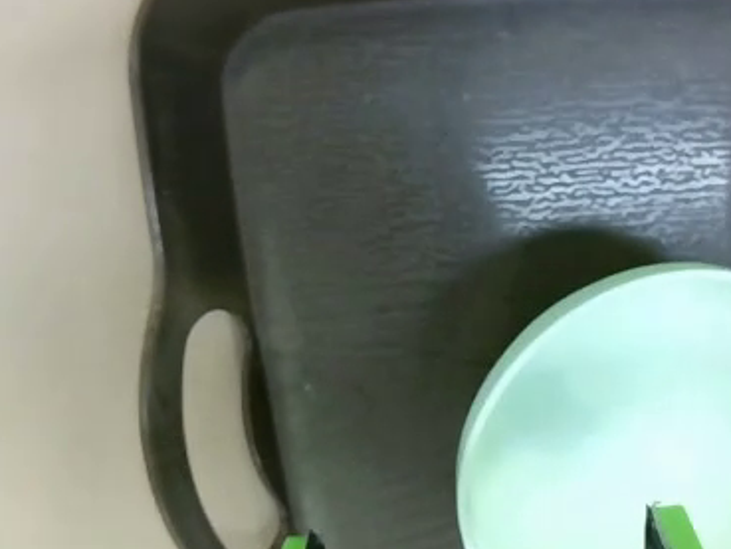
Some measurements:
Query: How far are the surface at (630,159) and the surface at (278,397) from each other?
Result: About 13.8 cm, straight-line.
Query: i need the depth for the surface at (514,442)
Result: Somewhere near 20.8 cm.
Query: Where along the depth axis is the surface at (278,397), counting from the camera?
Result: The depth is 22.9 cm.
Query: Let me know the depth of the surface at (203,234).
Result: The camera is 21.6 cm from the surface at (203,234).
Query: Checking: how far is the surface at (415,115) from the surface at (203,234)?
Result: Approximately 7.4 cm.
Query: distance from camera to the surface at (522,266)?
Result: Its depth is about 22.7 cm.
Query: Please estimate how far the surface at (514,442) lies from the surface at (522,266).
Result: It's about 5.7 cm.
